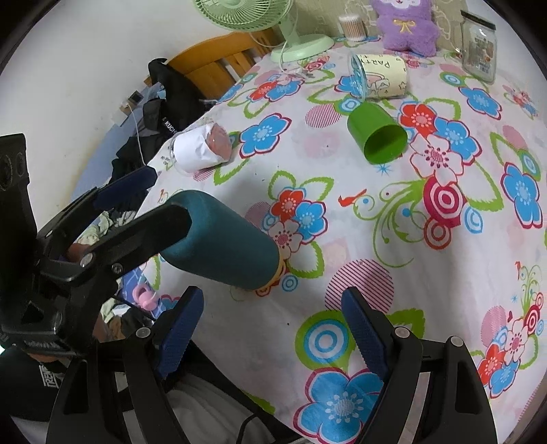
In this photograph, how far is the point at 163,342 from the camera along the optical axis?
2.65 inches

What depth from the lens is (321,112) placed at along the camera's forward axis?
0.257 metres

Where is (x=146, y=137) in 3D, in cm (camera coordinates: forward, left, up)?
(88.1, 66.0, 50.9)

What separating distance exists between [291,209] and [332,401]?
19.2 cm

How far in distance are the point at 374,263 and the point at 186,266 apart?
0.147m

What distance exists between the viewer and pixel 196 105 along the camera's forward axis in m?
0.842

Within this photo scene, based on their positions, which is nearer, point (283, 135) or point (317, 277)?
point (317, 277)

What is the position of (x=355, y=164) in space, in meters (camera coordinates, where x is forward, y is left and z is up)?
(0.206, -0.089, 0.075)

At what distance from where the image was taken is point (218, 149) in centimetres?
26.9

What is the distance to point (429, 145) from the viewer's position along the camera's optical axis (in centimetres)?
17.0

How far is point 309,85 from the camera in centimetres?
29.9

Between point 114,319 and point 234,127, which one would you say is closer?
point 234,127

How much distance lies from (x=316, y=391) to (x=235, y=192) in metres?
0.244

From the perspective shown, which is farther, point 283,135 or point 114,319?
point 114,319

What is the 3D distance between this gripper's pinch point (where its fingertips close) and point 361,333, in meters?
0.061

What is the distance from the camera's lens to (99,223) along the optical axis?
98.4 cm

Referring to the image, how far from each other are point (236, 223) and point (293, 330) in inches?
4.22

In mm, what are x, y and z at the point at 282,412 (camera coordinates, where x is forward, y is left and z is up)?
(143, -10, -166)

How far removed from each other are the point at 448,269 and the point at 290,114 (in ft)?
0.948

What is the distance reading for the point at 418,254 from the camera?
14.8 cm

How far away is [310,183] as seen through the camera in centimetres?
22.2

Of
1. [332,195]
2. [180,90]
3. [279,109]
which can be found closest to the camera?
[332,195]

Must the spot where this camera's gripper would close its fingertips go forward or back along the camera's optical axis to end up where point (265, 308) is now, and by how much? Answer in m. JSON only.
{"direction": "forward", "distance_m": 0.063}

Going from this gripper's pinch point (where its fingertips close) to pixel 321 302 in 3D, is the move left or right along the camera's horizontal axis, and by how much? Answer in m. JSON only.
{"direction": "right", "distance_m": 0.042}

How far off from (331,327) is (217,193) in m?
0.221

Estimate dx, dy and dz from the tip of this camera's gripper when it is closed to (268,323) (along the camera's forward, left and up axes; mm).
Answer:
(55, 4, -47)

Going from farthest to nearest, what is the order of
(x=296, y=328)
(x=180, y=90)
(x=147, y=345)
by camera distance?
(x=180, y=90), (x=296, y=328), (x=147, y=345)
